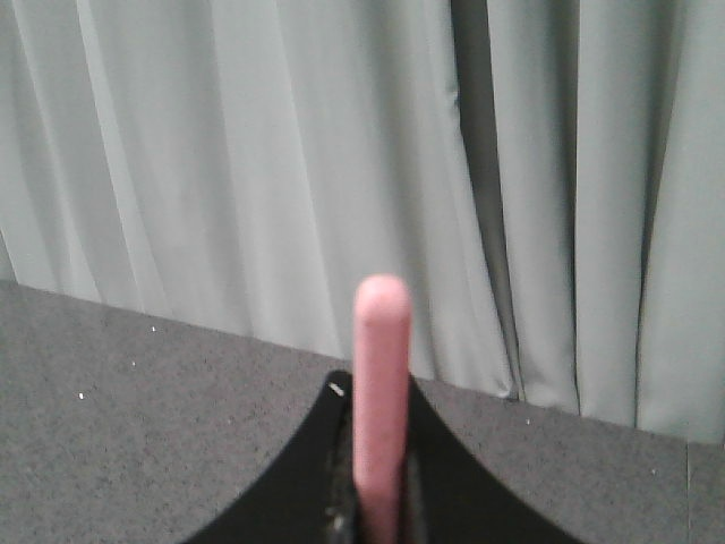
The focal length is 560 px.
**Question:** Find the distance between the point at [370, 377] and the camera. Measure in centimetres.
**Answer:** 7.9 cm or so.

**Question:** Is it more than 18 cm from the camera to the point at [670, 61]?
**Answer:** Yep.

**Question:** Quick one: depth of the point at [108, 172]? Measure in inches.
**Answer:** About 28.5 in.

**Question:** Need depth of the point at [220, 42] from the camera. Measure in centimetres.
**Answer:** Around 57.5 cm.

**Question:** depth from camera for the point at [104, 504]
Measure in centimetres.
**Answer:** Approximately 48.1 cm.

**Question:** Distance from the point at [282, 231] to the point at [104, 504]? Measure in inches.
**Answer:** About 12.4 in, straight-line.

